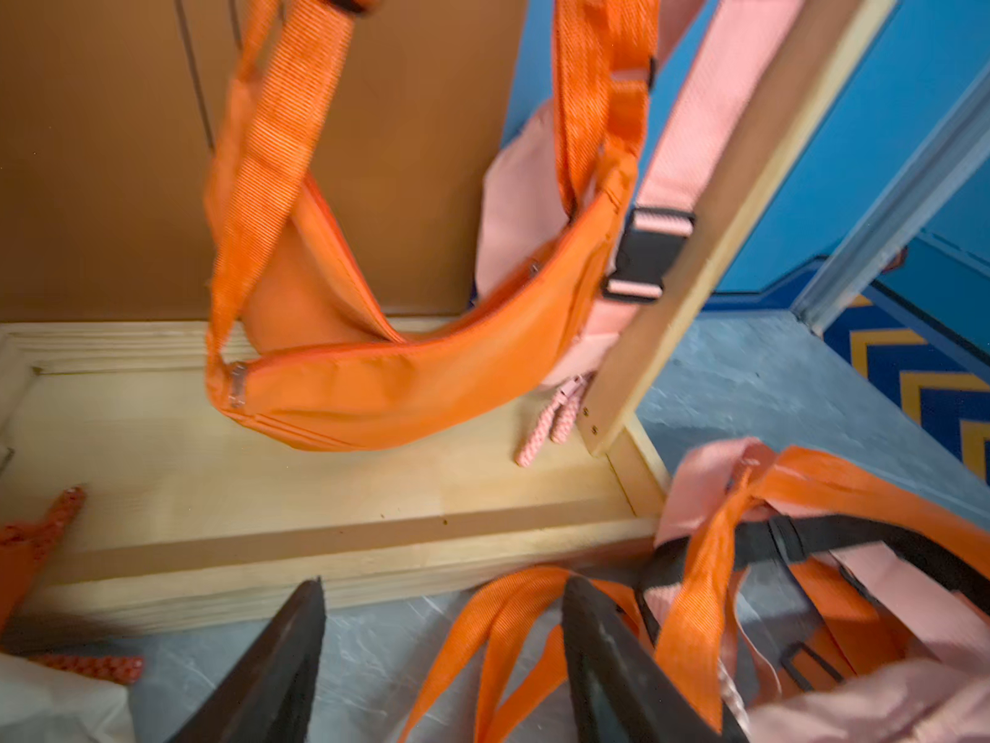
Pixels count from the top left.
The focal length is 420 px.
Give the distance from the end effector fingertips to the orange strap at (502, 618).
about 23.3 cm
gripper to the orange bag at (412, 379): go left or go right?
left
After going 8 cm forward, am I still short of the orange bag at (412, 379)?
yes
